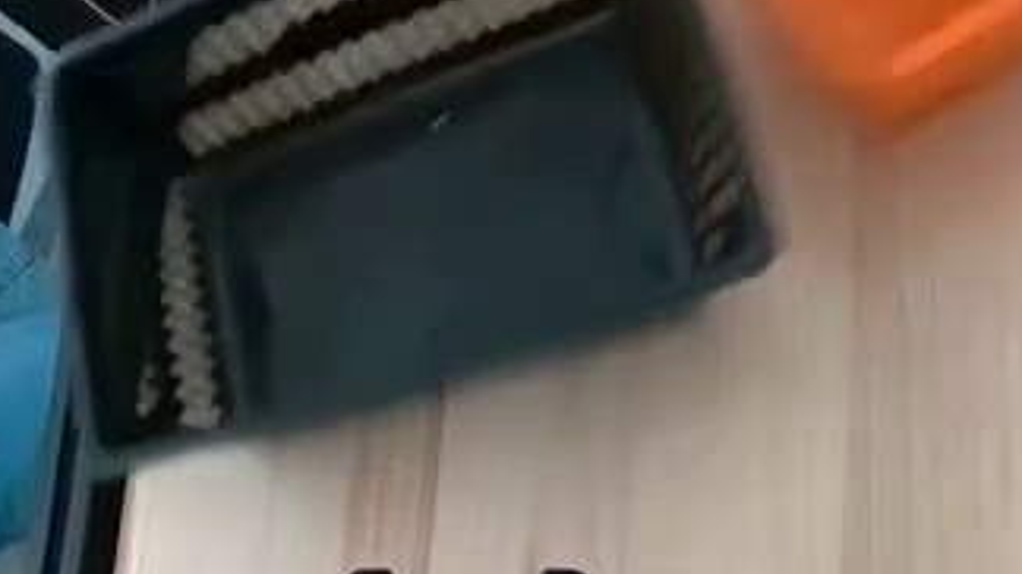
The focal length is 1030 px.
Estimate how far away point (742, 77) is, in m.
0.248
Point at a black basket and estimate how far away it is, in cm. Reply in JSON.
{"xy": [405, 175], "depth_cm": 27.6}
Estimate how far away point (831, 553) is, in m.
0.224
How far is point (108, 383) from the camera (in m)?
0.249
